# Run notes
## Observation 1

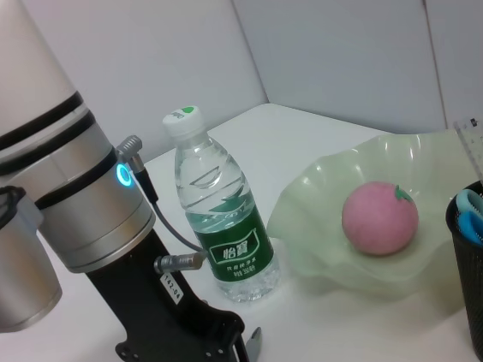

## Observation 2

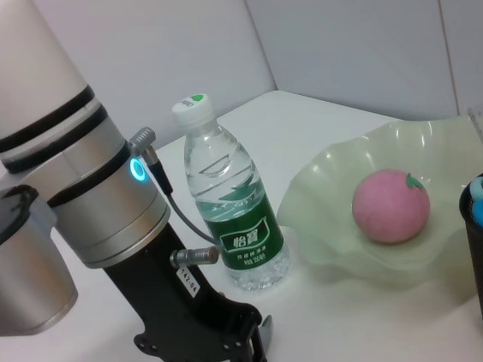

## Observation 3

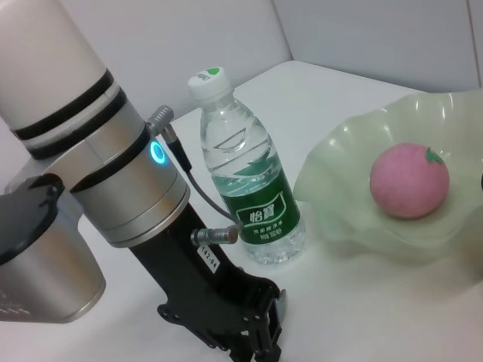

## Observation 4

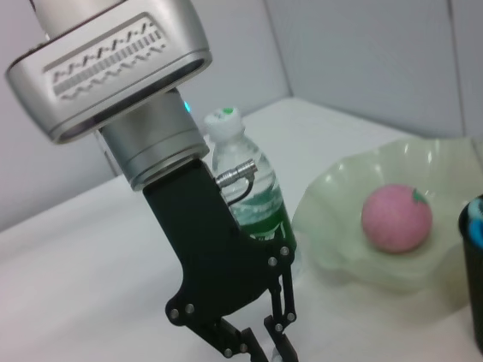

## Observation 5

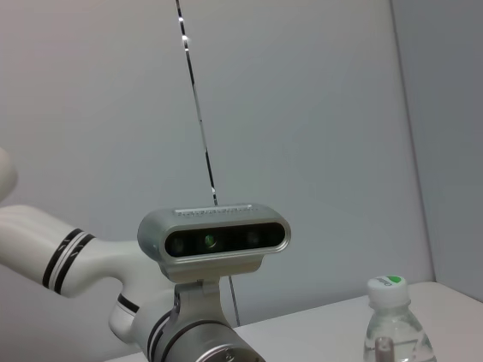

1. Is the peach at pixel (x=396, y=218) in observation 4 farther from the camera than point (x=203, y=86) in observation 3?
Yes
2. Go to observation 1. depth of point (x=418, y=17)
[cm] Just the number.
53.7
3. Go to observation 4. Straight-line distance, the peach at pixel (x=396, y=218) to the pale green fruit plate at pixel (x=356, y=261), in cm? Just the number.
7.6
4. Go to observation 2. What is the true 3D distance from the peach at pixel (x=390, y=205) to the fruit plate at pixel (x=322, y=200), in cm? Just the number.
8.3
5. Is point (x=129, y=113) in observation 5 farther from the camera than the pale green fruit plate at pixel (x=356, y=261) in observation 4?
Yes
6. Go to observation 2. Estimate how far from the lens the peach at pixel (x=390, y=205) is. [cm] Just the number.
42.0
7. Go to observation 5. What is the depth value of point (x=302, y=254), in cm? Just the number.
86.9
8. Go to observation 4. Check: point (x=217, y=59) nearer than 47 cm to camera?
No
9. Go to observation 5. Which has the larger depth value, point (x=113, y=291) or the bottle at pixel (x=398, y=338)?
point (x=113, y=291)
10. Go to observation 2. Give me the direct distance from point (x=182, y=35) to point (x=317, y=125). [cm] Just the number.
27.5
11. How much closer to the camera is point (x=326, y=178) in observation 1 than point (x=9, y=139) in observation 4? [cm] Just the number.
29.5
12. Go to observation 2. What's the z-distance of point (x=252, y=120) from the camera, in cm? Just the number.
82.7
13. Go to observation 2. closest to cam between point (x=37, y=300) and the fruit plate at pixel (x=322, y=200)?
point (x=37, y=300)
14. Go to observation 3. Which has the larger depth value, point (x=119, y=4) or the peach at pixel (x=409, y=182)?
point (x=119, y=4)
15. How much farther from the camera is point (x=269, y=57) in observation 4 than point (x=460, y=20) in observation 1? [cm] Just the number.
43.1
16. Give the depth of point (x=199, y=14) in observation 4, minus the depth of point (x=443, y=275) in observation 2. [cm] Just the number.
46.3
